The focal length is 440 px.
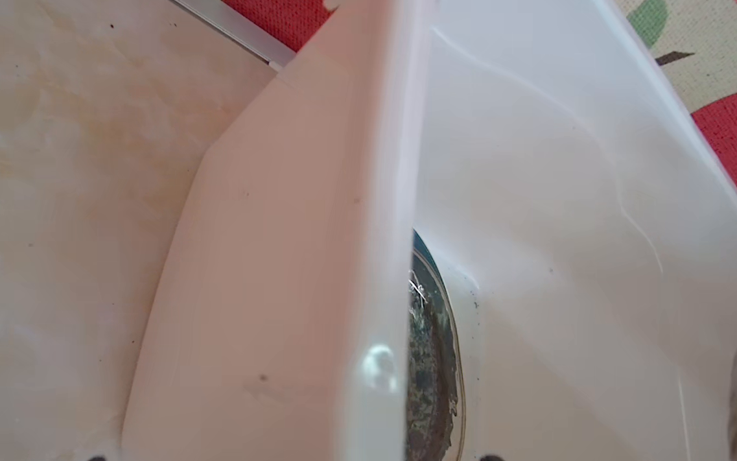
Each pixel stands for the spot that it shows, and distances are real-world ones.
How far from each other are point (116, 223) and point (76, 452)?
0.326ft

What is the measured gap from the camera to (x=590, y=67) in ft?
0.637

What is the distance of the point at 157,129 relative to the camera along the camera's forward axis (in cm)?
22.6

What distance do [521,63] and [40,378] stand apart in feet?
0.792

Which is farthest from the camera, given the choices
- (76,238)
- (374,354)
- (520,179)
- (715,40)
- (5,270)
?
(715,40)

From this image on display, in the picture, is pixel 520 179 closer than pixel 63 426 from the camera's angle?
No

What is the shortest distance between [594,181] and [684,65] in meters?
0.169

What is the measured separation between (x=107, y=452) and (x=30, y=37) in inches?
7.44

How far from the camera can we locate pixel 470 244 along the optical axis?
1.152 ft

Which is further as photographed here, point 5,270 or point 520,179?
point 520,179

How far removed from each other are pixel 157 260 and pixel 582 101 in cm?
21.5

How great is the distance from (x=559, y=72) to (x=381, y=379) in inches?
6.84

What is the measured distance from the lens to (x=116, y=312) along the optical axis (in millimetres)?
195

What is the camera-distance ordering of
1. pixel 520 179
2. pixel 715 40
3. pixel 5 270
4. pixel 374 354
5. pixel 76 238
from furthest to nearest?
pixel 715 40
pixel 520 179
pixel 76 238
pixel 5 270
pixel 374 354

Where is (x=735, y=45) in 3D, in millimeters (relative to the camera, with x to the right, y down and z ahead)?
(244, -118, 342)

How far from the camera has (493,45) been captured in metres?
0.188

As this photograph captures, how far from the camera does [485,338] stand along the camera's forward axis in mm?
391

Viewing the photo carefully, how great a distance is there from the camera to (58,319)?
17.6 cm

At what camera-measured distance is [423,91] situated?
82mm

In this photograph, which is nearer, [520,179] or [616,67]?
[616,67]

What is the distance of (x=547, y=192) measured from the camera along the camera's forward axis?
278mm

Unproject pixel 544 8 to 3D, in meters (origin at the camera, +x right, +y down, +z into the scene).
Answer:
(0.062, -0.076, 0.171)

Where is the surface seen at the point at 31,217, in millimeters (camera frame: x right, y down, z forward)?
(-153, -6, 175)
